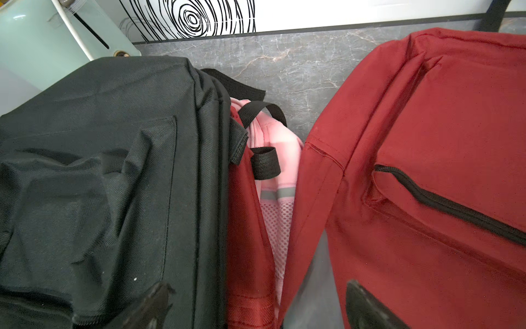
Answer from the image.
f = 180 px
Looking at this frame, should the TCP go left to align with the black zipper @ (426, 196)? no
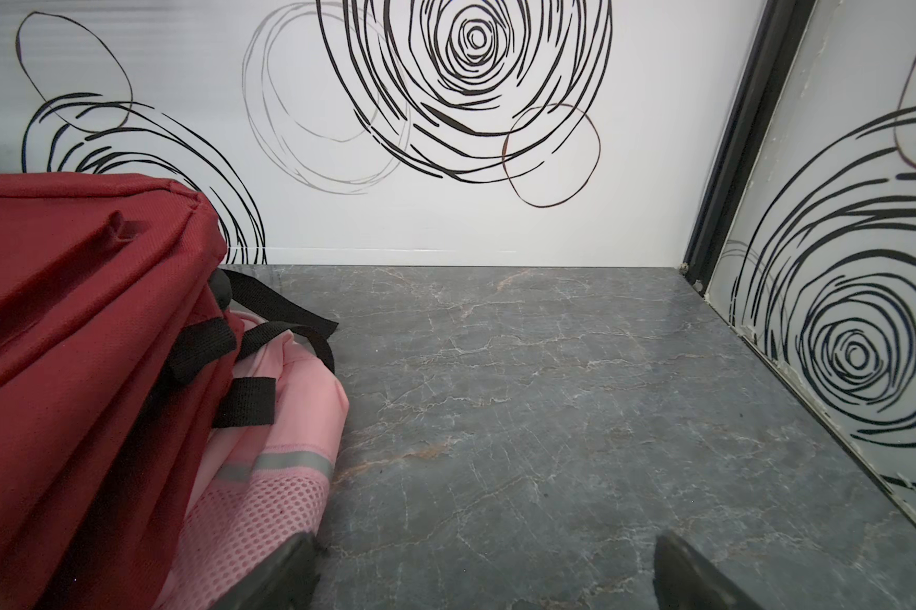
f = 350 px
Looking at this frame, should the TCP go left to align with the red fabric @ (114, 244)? yes
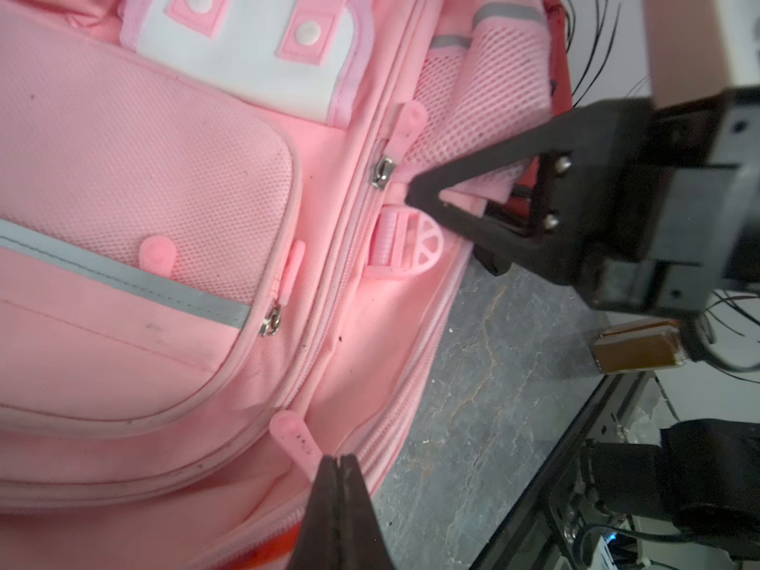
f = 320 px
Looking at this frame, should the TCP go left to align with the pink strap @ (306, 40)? yes
